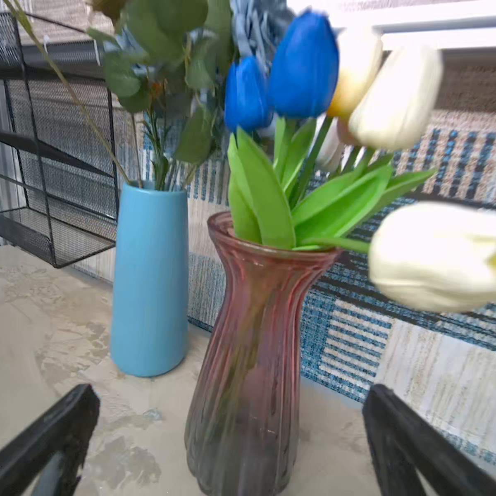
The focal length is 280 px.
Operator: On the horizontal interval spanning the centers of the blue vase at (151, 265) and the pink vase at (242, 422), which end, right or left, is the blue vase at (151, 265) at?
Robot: left
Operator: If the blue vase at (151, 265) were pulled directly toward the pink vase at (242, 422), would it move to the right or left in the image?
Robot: right
